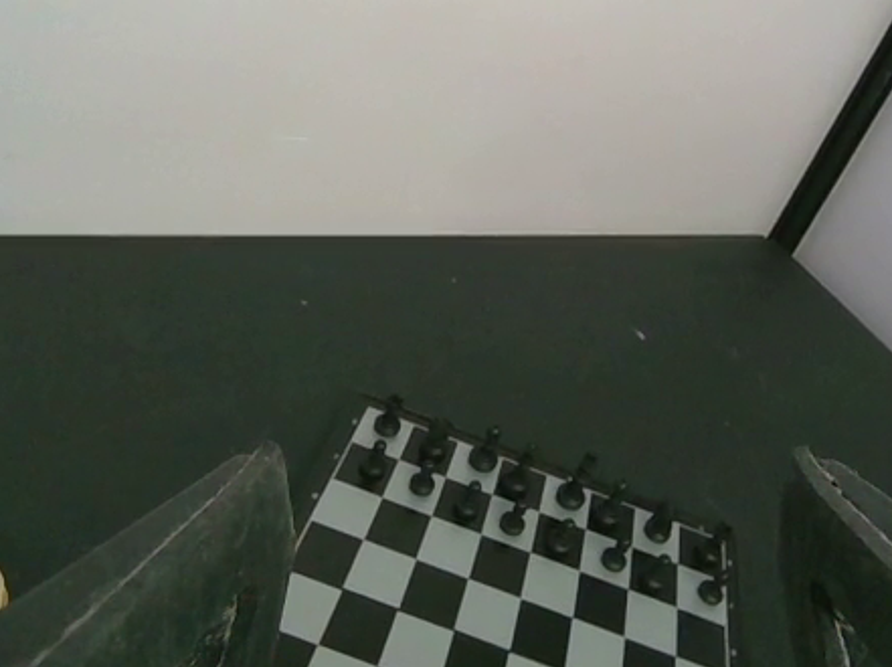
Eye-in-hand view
how far ahead of the gripper tips is the chessboard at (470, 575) along its axis
Reply in plain English. -> The fingertips would draw even with the chessboard after a forward move of 9.6 inches.
Up-down offset from the TCP line to the chessboard, per the wrist camera? Reply in plain English. -> In the end effector frame, the vertical misalignment between the approach axis and the chessboard is 11.7 inches down.
Left or right: which way must the jaws travel to line up with the chessboard? Reply in plain English. -> To bring the tool in line with the chessboard, nudge it left.
